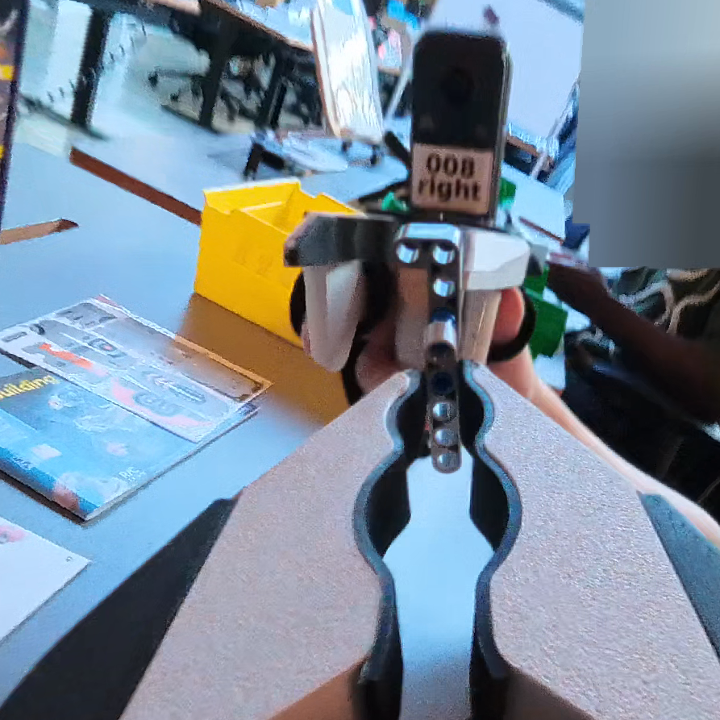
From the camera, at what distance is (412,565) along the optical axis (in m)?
0.442

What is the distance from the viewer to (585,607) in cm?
7.2

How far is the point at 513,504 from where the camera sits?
90 mm

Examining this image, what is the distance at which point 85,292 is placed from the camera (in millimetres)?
613

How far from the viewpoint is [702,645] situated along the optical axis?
0.212 ft

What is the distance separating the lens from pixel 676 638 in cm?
6.6

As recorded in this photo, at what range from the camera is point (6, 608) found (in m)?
0.317

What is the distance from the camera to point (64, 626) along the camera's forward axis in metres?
0.320

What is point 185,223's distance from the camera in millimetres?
863
